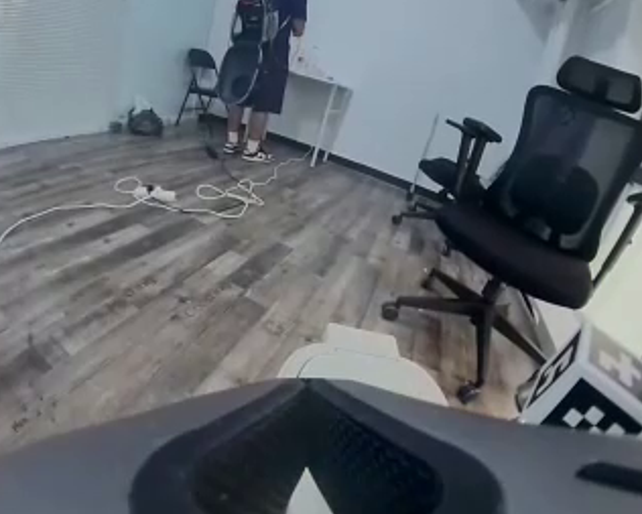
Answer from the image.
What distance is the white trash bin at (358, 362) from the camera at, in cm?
about 39.7 cm
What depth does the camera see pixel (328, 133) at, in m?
about 2.874 m
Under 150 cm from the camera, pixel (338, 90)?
no
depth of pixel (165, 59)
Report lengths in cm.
about 229.5 cm
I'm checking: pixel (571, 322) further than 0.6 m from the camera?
yes
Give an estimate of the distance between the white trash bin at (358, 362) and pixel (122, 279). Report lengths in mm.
about 872 mm
